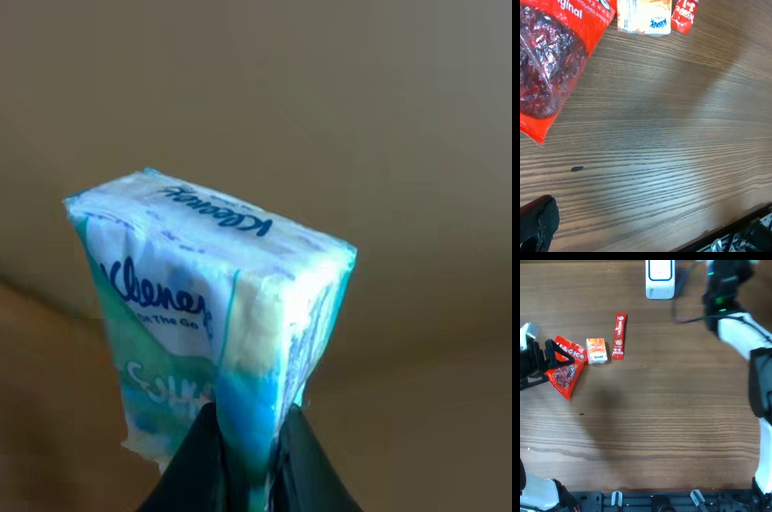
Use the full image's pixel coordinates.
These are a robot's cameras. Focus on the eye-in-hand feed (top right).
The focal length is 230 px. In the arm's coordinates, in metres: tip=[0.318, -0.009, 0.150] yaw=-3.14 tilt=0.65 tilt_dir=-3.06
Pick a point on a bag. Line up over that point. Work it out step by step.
Bag: at (524, 59)
Going straight down, the gripper lands at: (566, 105)
Gap right in the picture ~ -0.029 m
Gap up in the picture ~ 0.050 m
Picture right, in the arm's axes = (cos(yaw), sin(yaw)) = (cos(-3.14), sin(-3.14)) = (-1.000, -0.002)
Picture up, in the arm's axes = (-sin(yaw), cos(yaw)) = (0.002, -1.000)
Move = gap right * picture right + gap up * picture up = -0.029 * (-1.000, -0.002) + 0.050 * (0.002, -1.000) = (0.029, -0.050) m
Target = tip + move = (0.318, -0.009) + (0.029, -0.050) = (0.347, -0.059) m
Length of the move = sqrt(0.029**2 + (-0.050)**2) = 0.058 m
Already lined up (within 0.02 m)? 0.058 >= 0.02, so no
